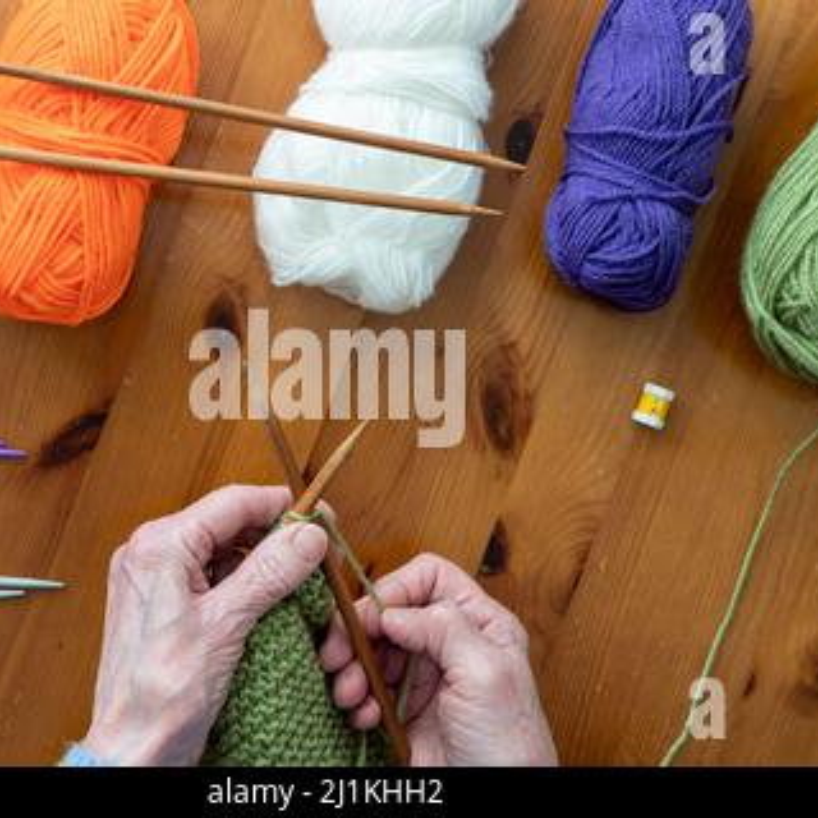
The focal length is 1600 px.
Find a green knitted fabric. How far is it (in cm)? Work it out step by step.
Position in the image: (287, 696)
Edges: (279, 765), (318, 573)
Size in pixels = sqrt((318 - 279)^2 + (765 - 573)^2) = 196 px
Actual size: about 10.0 cm
Distance = focal length * actual size / size in pixels = 1600 * 10.0 / 196 = 81.6 cm
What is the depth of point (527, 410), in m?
0.937
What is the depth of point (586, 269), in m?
0.884
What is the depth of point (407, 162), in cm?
86.5
